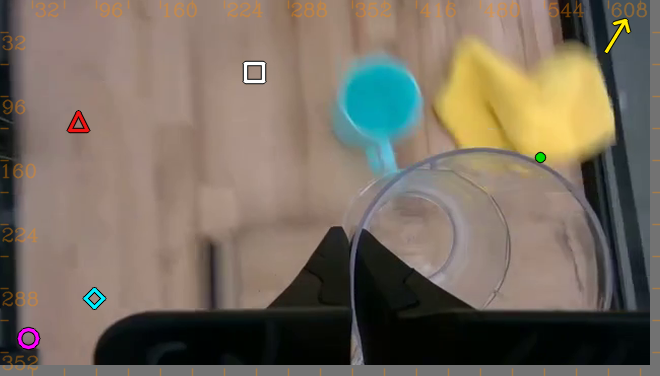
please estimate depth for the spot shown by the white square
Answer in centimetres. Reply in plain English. Depth: 42.5 cm.
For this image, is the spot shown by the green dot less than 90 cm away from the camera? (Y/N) Y
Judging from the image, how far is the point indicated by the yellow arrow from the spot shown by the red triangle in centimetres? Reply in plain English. Somewhere around 78.3 cm.
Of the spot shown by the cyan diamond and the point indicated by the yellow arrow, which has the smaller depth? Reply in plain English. It looks like the spot shown by the cyan diamond is nearer.
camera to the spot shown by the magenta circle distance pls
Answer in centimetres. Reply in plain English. 36.0 cm.
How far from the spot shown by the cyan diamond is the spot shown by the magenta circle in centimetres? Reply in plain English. approx 7.5 cm
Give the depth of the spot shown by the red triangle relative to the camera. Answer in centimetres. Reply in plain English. Around 39.0 cm.
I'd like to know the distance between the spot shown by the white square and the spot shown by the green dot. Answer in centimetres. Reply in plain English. Straight line: 39.2 cm.
